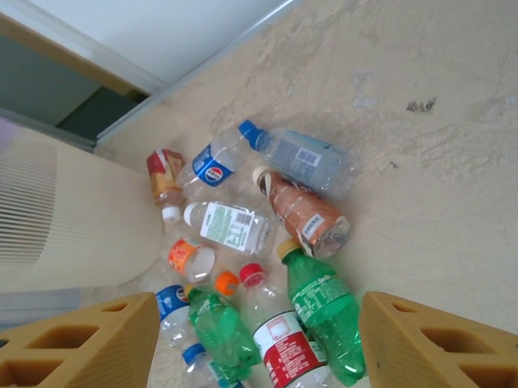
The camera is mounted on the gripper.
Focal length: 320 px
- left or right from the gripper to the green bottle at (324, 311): right
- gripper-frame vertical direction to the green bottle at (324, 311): down
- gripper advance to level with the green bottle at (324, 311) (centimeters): 16.3
